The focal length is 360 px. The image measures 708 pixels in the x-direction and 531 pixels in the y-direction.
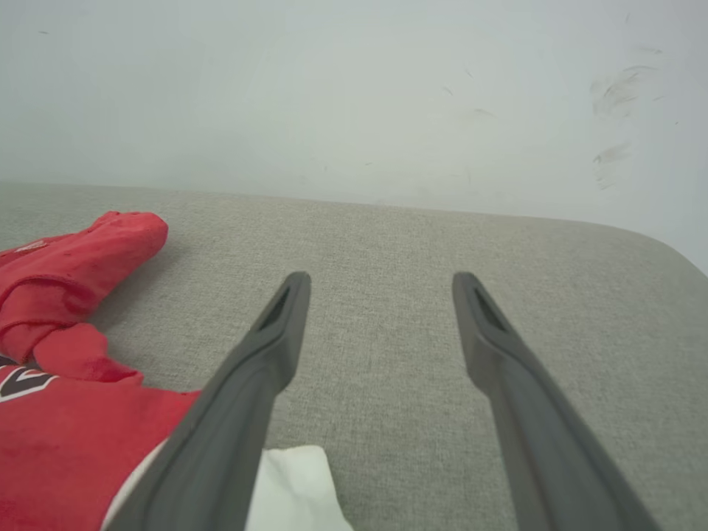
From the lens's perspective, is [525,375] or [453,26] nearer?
[525,375]

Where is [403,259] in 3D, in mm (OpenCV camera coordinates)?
(43, -5, 313)

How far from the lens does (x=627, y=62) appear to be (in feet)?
1.449

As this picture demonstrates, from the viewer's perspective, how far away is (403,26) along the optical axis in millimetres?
465

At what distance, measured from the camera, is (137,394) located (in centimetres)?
17.0

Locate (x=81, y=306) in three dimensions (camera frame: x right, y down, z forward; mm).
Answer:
(-162, 24, 221)

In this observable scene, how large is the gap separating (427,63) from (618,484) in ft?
1.768

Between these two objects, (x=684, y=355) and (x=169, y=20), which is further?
(x=169, y=20)

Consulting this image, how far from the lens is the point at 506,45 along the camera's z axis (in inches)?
18.00

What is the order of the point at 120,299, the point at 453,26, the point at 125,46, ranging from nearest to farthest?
the point at 120,299 < the point at 453,26 < the point at 125,46

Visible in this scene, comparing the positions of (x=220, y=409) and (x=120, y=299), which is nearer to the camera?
(x=220, y=409)

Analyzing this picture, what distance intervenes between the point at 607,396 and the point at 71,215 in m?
0.493

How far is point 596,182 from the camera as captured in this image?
54.2cm

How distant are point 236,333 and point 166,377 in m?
0.046

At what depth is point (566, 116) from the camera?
0.495 meters

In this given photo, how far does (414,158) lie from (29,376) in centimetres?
51.7

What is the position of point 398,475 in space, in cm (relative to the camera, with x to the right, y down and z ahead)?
(2.2, 10.3, 17.4)

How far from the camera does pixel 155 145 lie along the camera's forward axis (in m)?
0.620

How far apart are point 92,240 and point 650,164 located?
697 mm

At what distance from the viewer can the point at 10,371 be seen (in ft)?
0.581

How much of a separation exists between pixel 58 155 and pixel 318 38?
0.522 m

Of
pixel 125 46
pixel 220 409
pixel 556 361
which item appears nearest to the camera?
pixel 220 409

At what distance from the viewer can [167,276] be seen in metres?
0.290
